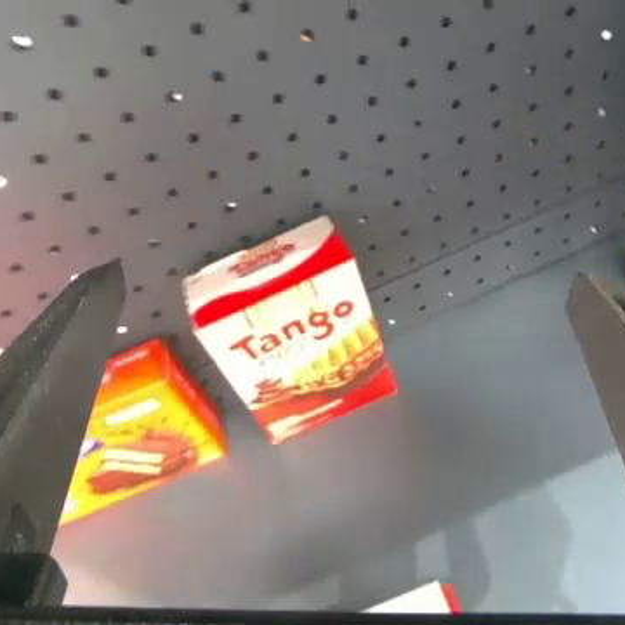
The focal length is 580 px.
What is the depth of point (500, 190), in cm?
37.2
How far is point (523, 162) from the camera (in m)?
0.361
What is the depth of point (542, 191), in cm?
38.2
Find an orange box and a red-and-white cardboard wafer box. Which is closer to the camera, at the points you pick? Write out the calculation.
Orange box: at (155, 431), depth ≈ 34.1 cm
Red-and-white cardboard wafer box: at (287, 330), depth ≈ 30.8 cm
Comparison: 30.8 < 34.1
Closer: red-and-white cardboard wafer box
